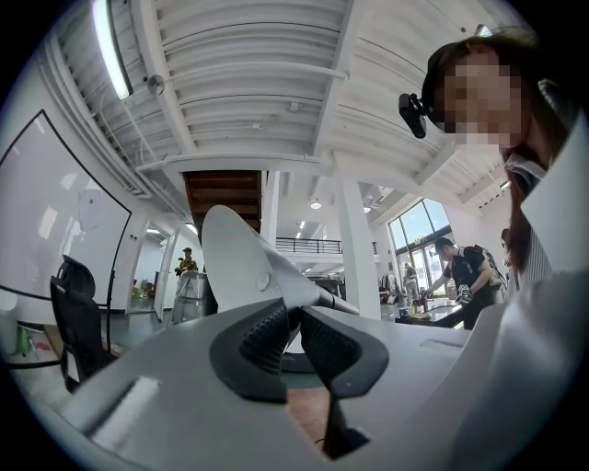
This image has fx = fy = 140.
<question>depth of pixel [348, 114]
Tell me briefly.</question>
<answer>From the lens, pixel [348, 114] is about 47.2 in away.</answer>
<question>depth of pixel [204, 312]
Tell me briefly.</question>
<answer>From the lens, pixel [204, 312] is about 67.7 in away.</answer>
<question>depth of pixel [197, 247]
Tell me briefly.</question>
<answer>From the lens, pixel [197, 247] is about 145.7 in away.</answer>
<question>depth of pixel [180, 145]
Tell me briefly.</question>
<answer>From the lens, pixel [180, 145] is about 51.3 in away.</answer>
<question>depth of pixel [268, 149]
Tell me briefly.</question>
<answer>From the lens, pixel [268, 149] is about 61.1 in away.</answer>
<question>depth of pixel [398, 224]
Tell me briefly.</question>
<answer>From the lens, pixel [398, 224] is about 264.8 in away.</answer>
